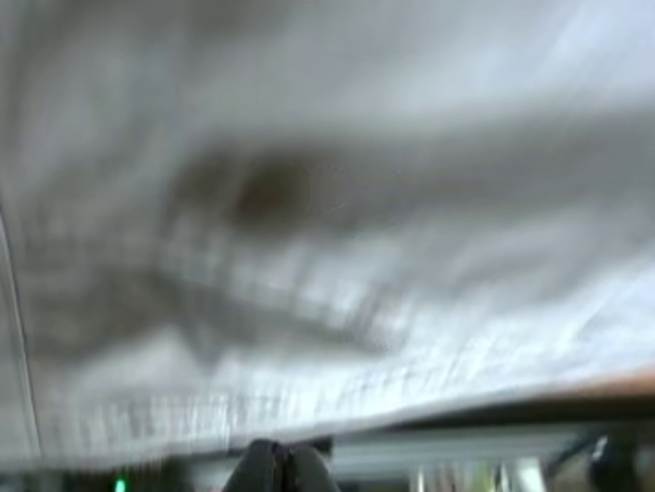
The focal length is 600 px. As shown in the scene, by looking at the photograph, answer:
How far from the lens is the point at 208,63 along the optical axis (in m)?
0.121

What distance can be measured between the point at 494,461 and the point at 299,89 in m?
0.259

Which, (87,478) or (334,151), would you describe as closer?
(334,151)

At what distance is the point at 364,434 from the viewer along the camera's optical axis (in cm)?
28.9

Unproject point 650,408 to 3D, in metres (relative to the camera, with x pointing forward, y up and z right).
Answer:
(0.307, -0.082, 0.162)

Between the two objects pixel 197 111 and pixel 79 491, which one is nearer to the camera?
pixel 197 111

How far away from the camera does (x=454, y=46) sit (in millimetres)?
124

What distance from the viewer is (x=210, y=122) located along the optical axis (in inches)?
5.19

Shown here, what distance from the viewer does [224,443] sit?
25.7 centimetres

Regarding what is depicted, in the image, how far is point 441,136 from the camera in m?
0.142

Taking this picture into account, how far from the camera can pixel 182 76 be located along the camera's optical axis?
0.401 ft

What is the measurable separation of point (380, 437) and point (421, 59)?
214mm

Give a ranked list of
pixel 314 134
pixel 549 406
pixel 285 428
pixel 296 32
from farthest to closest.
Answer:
1. pixel 549 406
2. pixel 285 428
3. pixel 314 134
4. pixel 296 32

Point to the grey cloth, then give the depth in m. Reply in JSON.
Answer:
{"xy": [303, 167], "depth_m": 0.145}

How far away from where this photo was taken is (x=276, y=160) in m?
0.142

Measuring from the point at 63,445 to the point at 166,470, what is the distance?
0.052 meters

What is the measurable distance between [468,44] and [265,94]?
4.3cm

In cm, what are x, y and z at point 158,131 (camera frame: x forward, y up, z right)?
(13.3, 2.6, -3.8)
